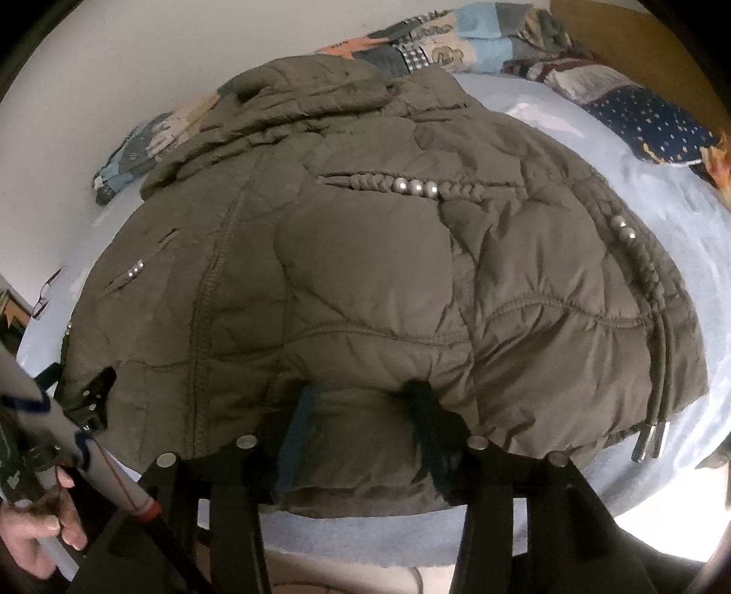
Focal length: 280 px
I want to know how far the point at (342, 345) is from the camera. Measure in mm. About 112 millimeters.
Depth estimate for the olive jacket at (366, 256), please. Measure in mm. About 127 millimeters.
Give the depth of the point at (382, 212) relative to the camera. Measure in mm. About 141 millimeters.
